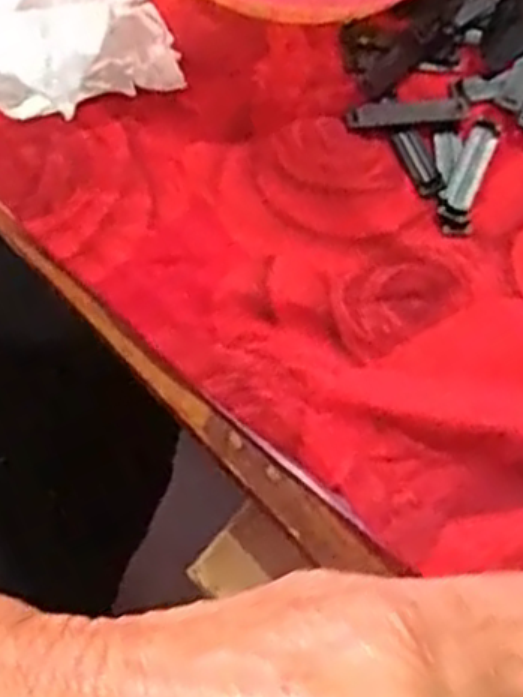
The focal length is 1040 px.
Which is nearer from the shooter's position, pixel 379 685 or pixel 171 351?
pixel 379 685

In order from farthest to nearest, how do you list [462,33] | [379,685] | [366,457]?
1. [462,33]
2. [366,457]
3. [379,685]

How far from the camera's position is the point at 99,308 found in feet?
1.19

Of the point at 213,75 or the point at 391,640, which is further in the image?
the point at 213,75

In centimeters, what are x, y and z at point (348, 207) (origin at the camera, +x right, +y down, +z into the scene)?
(3.2, -5.2, 38.1)

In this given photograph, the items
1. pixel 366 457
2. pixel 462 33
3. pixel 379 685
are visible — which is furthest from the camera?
pixel 462 33

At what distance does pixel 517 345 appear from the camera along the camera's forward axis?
37.4 cm

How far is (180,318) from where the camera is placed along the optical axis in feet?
1.19

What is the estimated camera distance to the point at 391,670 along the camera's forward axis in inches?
7.20

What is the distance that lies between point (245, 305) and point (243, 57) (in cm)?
9.9

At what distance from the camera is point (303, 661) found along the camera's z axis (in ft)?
0.62

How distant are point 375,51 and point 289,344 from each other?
0.12 meters

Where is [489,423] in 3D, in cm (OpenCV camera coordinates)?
(7.8, 2.5, 36.6)

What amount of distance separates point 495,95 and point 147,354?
16.8 centimetres

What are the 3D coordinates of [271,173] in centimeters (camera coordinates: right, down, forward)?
(0.4, -6.6, 38.4)

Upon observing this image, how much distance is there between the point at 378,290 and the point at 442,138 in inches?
2.62

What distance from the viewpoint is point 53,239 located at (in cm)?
37.0

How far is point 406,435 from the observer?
1.190 feet

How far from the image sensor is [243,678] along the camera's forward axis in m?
0.19

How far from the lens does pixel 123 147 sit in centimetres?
38.0

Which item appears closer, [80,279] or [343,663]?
[343,663]

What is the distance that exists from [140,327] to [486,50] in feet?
0.57
